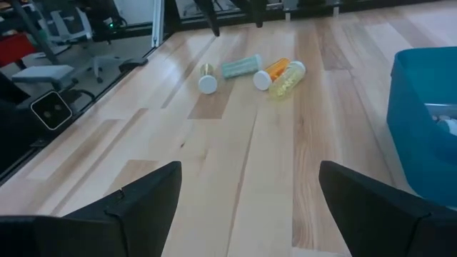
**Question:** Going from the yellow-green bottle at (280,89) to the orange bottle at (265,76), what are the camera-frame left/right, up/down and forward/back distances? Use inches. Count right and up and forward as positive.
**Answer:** -0.7, 0.8, 0.3

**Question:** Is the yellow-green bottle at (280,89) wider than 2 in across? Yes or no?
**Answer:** No

